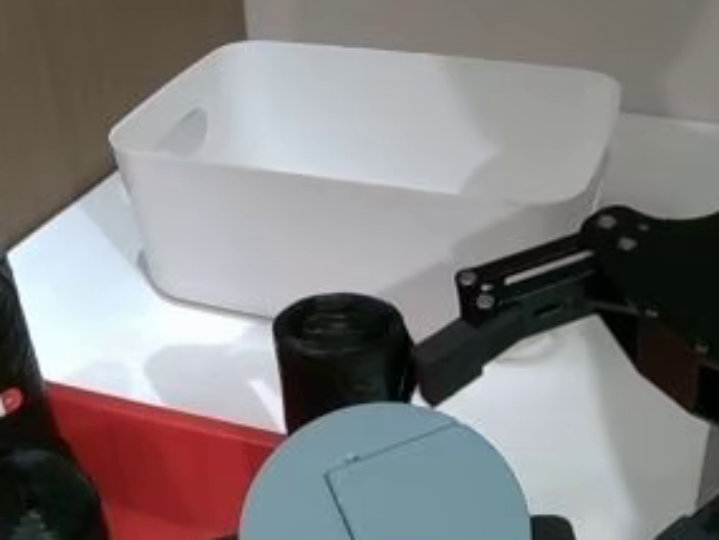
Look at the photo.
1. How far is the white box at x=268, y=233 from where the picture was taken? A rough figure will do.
About 59 cm
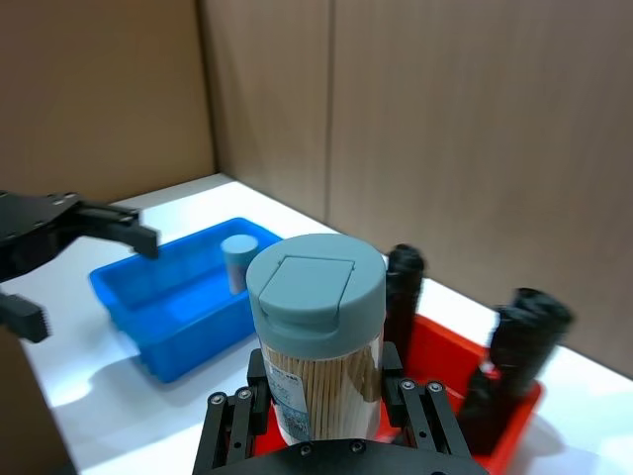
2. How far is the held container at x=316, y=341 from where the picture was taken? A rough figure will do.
About 11 cm
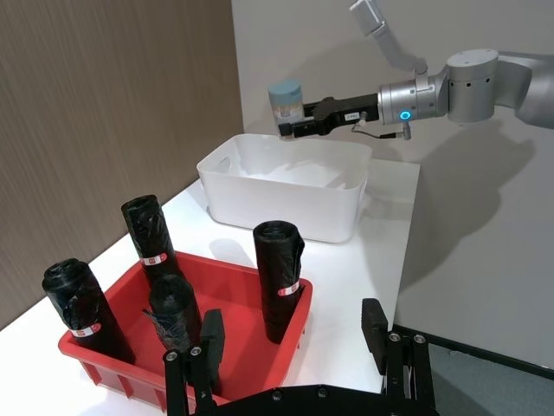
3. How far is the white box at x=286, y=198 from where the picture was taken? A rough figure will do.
About 56 cm
